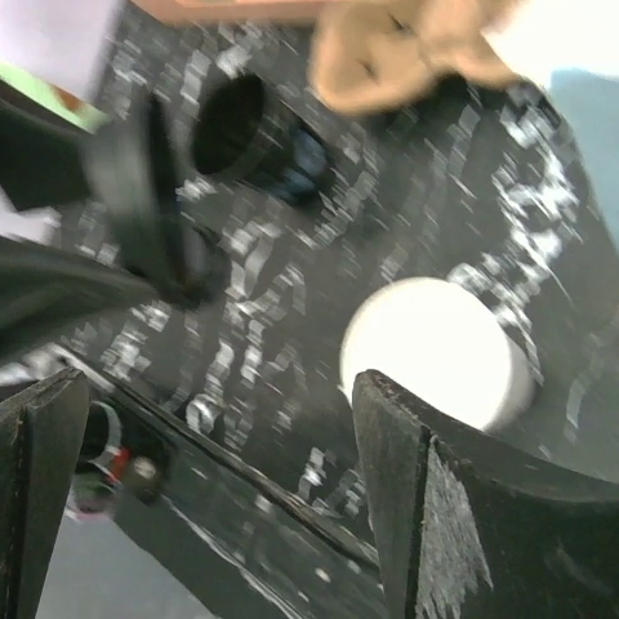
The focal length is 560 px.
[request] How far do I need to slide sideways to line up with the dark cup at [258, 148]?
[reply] Best guess: 2.0 cm right.
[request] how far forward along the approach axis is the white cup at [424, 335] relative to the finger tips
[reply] Around 9.8 cm to go.
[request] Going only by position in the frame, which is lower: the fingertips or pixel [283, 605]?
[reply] Pixel [283, 605] is lower in the frame.
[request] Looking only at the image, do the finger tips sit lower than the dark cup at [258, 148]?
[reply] Yes.
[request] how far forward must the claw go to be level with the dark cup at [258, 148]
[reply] 27.1 cm along the approach axis.
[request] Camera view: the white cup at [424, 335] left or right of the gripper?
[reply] Right, no doubt.
